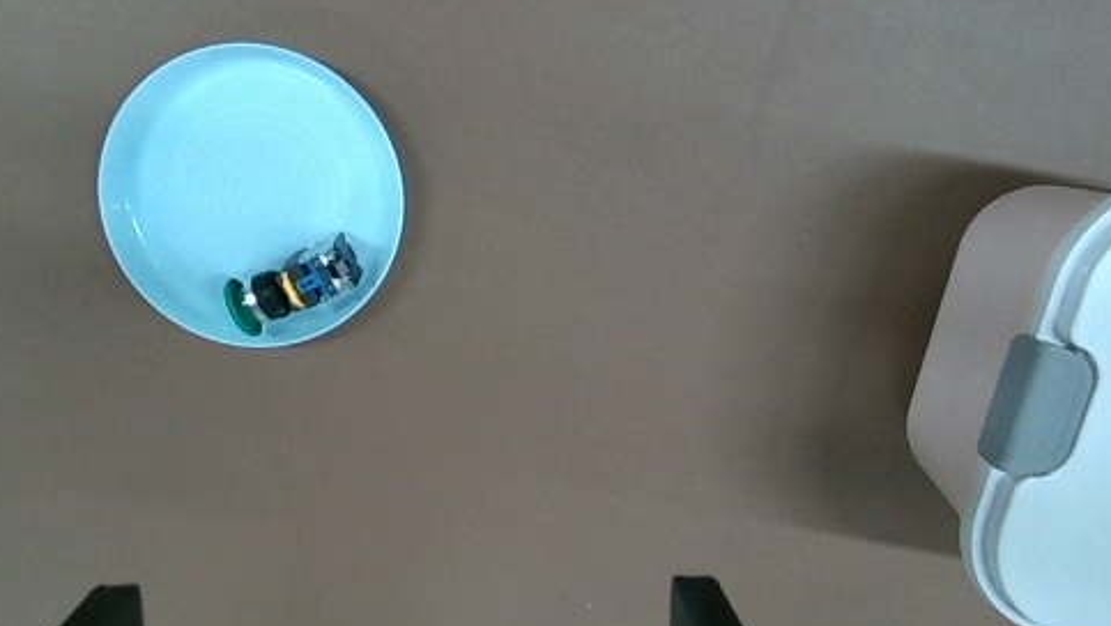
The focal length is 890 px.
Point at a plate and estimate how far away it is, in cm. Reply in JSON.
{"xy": [224, 173], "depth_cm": 54.6}
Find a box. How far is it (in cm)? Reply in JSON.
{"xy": [1107, 461], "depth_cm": 40.9}
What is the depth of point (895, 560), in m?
0.595
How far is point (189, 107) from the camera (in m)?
0.537
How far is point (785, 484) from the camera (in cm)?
58.5
